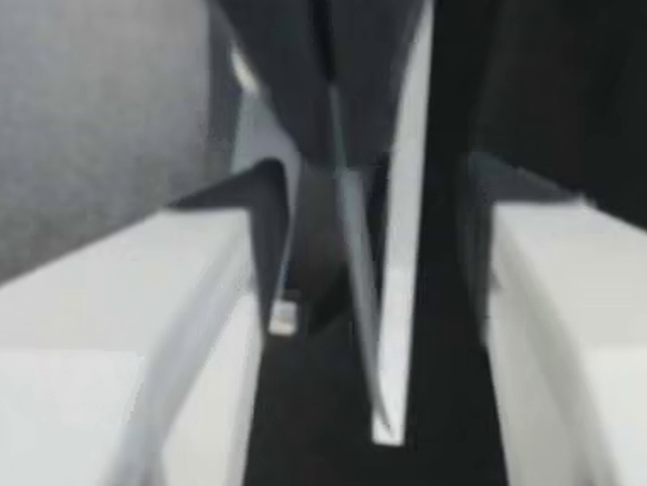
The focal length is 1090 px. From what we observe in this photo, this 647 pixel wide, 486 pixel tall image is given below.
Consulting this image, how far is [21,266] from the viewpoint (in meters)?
0.384

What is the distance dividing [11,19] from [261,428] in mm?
164

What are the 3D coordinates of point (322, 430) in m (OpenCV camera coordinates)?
(0.000, 0.063, 0.366)

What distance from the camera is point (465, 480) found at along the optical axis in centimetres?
35.6

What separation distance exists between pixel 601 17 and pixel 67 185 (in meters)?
0.186

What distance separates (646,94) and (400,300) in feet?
0.331

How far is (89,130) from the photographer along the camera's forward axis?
0.372 m

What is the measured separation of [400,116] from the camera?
0.345m

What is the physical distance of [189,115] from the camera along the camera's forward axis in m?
0.363

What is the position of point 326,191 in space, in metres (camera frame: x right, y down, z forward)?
(0.001, -0.014, 0.301)

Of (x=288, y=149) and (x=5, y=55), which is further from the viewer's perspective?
(x=5, y=55)

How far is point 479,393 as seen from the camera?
351 millimetres

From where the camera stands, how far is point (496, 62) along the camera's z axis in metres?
0.335

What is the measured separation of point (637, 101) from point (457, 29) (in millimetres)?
60

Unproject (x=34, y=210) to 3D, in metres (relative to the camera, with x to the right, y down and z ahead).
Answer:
(-0.100, -0.011, 0.380)

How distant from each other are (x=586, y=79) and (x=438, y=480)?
0.138 meters

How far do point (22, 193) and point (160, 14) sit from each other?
0.080m

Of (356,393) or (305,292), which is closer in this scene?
(305,292)

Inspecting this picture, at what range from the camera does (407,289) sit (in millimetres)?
352

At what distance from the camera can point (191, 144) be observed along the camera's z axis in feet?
1.195

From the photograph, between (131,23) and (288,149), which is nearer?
(288,149)
